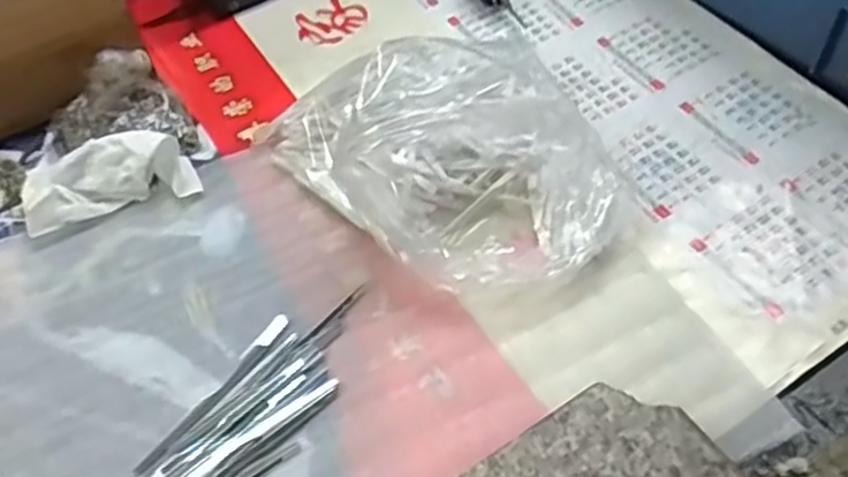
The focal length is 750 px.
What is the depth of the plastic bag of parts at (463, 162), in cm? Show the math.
Endpoints: (271, 158), (610, 158)
True size ≈ 19.3 cm
Apparent size = 610 − 271 = 339 px
Depth = focal length × true size / apparent size = 750 × 19.3 / 339 = 42.7 cm
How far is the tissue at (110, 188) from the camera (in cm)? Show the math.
Endpoints: (21, 203), (189, 158)
True size ≈ 10.4 cm
Apparent size = √((189 − 21)² + (203 − 158)²) = 174 px
Depth = focal length × true size / apparent size = 750 × 10.4 / 174 = 44.8 cm
